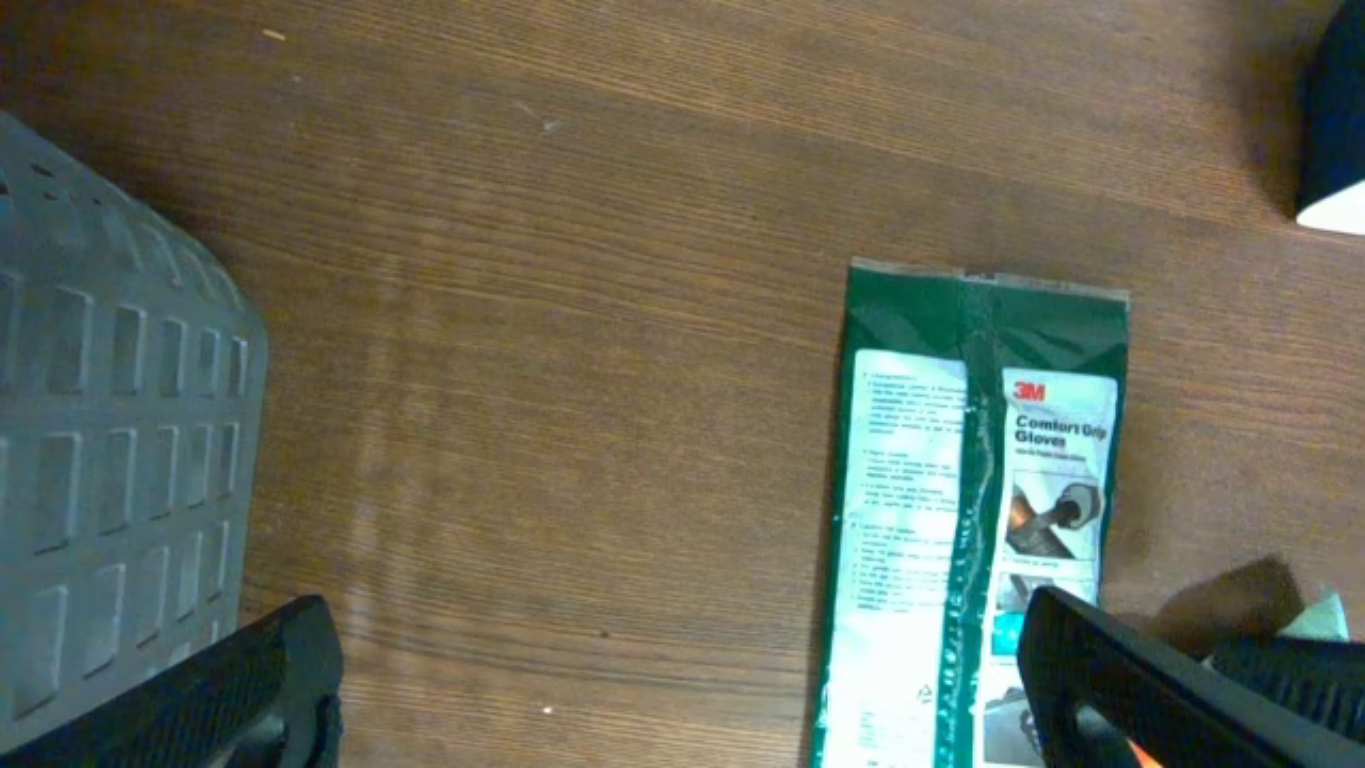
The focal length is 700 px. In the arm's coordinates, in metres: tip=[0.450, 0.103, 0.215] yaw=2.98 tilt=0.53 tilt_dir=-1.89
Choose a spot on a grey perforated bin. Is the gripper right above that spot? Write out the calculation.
Grey perforated bin: at (131, 323)
Spot straight below the gripper: (636, 492)
Gap right in the picture ≈ -0.150 m
Gap up in the picture ≈ 0.058 m
Picture right, in the arm's axes = (cos(yaw), sin(yaw)) = (cos(2.98), sin(2.98)) = (-0.987, 0.161)
Picture up, in the arm's axes = (-sin(yaw), cos(yaw)) = (-0.161, -0.987)
Move = gap right × picture right + gap up × picture up = -0.150 × (-0.987, 0.161) + 0.058 × (-0.161, -0.987) = (0.139, -0.081) m
Goal = tip + move = (0.450, 0.103) + (0.139, -0.081) = (0.589, 0.022) m
Length of the move = √(0.139² + (-0.081)²) = 0.161 m
Lined up (within 0.02 m)? 0.161 ≥ 0.02, so no
